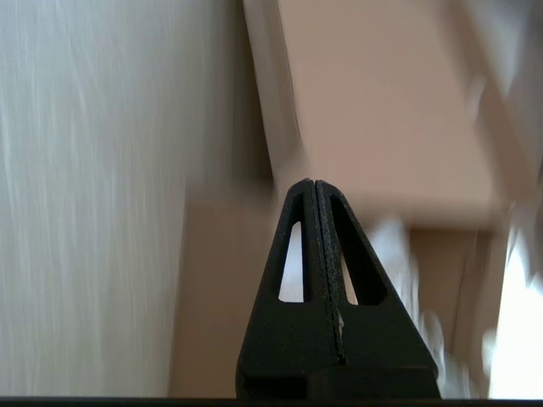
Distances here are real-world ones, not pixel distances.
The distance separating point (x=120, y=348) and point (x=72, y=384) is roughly 41 millimetres.
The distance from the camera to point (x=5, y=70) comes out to 245 millimetres.
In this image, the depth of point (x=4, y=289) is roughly 255 millimetres.
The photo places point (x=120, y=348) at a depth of 300 millimetres.
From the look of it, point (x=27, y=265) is 262 millimetres from the camera.
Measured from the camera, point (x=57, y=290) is 274 millimetres away.
